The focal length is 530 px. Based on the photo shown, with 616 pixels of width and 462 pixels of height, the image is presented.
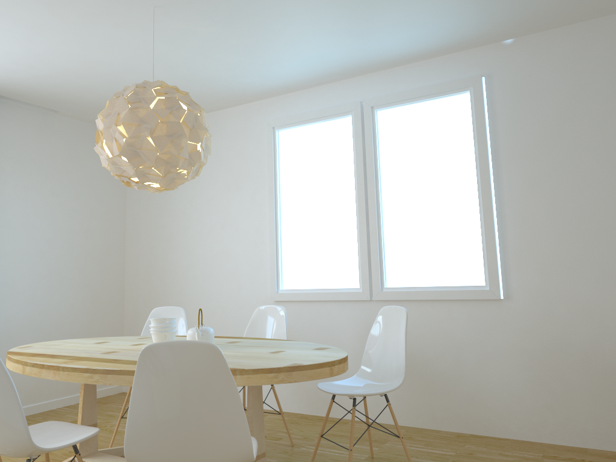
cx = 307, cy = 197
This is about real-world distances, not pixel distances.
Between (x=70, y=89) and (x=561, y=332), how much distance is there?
13.6 ft

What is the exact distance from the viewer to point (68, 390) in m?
4.89

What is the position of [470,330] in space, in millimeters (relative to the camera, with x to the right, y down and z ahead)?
(1127, 922, 3686)

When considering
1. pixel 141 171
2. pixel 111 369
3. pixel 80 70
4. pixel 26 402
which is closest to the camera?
pixel 111 369

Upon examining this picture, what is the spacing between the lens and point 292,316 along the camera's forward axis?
445 centimetres

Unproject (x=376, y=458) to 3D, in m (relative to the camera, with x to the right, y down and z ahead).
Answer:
(0.41, 1.56, 3.19)

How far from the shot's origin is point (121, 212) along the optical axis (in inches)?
221

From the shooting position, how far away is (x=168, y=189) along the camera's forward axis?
3028 millimetres

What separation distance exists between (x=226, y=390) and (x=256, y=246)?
119 inches

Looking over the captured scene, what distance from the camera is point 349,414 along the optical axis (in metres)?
4.09

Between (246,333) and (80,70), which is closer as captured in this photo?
(246,333)

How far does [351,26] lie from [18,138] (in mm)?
3167

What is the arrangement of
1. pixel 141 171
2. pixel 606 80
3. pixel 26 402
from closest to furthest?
pixel 141 171 → pixel 606 80 → pixel 26 402

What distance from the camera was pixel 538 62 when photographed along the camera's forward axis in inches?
144

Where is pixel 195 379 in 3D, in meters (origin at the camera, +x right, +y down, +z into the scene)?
(-0.36, 0.58, 1.70)

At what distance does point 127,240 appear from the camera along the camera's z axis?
5.60 meters

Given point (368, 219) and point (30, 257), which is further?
point (30, 257)

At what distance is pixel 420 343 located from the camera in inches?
152

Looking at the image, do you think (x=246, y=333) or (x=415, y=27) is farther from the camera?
(x=246, y=333)

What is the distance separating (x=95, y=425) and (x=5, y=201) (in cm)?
233

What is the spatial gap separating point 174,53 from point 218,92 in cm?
85

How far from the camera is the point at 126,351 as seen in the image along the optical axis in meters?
2.86

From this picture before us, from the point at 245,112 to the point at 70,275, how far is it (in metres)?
2.25
